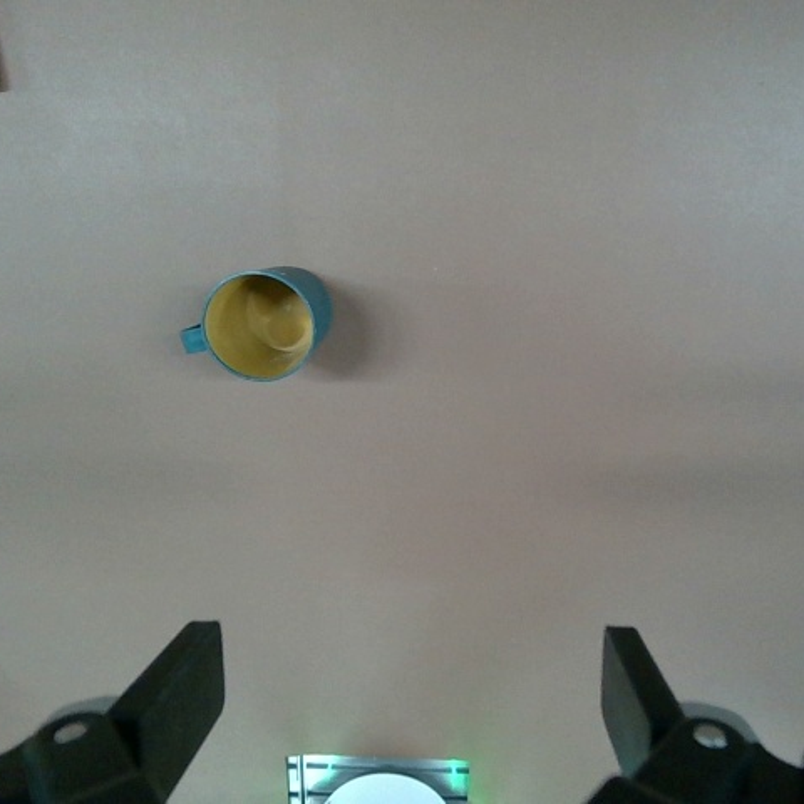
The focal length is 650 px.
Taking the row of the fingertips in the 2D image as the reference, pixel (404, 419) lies above it.
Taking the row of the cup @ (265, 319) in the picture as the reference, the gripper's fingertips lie below it.
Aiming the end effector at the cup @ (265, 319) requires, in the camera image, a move up.
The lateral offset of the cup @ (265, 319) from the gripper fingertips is 15.5 cm left.
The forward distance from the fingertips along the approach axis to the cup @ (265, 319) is 41.1 cm.
